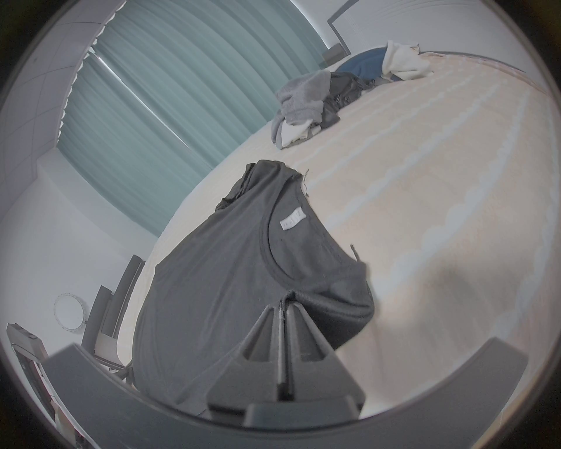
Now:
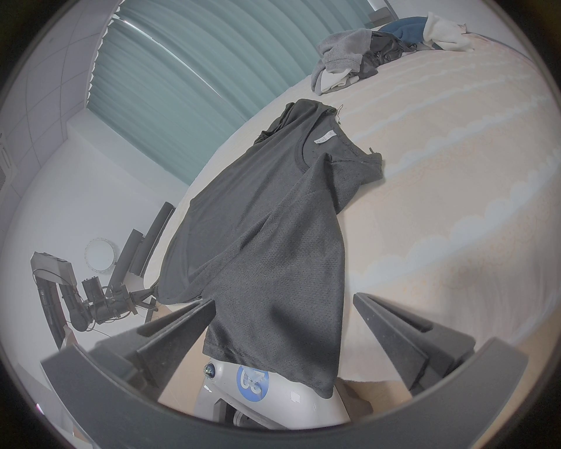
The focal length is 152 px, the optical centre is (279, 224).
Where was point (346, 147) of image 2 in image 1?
[320, 239]
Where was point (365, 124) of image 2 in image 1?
[338, 200]
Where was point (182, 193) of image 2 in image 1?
[149, 247]
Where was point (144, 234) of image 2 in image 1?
[112, 291]
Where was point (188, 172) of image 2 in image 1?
[156, 222]
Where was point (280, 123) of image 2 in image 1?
[241, 187]
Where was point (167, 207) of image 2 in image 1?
[135, 261]
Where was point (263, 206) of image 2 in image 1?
[231, 313]
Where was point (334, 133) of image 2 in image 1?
[303, 214]
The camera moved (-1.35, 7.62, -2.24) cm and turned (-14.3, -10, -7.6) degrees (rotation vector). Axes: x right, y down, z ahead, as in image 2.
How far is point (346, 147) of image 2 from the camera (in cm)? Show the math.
In image 1: (320, 239)
Lens distortion: too large to triangulate
Depth by eye ≈ 15.7 cm
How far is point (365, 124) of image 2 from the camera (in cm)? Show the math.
In image 1: (338, 200)
Lens distortion: too large to triangulate
Depth by eye ≈ 15.8 cm
